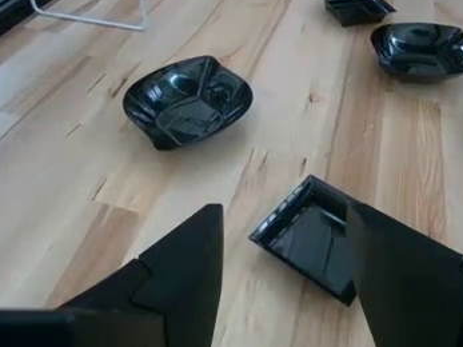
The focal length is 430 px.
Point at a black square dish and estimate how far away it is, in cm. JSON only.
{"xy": [356, 6], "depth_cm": 45.1}
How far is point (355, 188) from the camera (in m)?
0.282
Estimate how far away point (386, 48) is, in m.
0.365
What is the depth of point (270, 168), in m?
0.293
